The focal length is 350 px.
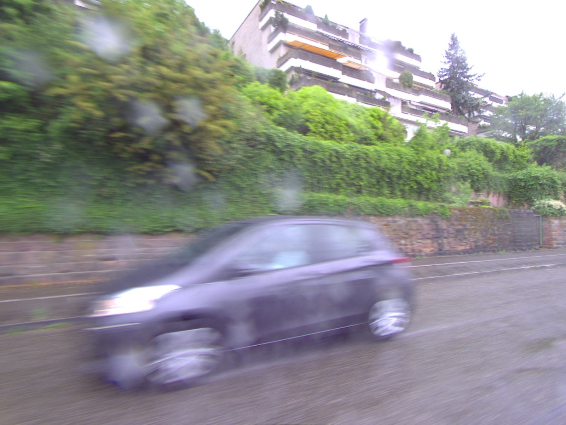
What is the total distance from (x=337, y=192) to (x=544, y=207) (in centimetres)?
1296

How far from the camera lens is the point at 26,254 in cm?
721

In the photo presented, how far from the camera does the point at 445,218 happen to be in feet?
45.9

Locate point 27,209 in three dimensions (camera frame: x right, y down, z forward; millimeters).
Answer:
(-5188, -65, 7248)

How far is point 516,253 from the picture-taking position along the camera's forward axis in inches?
543

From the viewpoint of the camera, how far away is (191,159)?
878 centimetres

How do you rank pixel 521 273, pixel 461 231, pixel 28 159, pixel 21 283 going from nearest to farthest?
pixel 21 283, pixel 28 159, pixel 521 273, pixel 461 231

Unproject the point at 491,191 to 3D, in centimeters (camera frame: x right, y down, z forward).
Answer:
(1193, -113, 1955)

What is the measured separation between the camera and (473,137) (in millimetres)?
19597

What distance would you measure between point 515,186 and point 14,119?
22.5 metres

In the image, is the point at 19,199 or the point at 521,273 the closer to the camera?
the point at 19,199

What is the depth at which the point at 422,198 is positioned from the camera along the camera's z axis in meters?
14.7

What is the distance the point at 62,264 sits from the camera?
746 centimetres

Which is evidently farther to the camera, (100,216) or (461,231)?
(461,231)

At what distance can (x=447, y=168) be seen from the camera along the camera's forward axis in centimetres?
1515

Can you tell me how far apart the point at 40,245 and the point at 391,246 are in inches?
276

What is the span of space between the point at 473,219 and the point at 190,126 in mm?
12482

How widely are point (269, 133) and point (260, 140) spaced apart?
35cm

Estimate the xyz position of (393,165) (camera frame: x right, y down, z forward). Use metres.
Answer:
(4.23, -1.71, 13.21)

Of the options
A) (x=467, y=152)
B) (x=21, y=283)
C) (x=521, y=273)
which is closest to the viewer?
(x=21, y=283)

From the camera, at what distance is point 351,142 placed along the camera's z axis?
40.7 feet

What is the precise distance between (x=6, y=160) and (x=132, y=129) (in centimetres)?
267

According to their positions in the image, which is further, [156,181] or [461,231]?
[461,231]
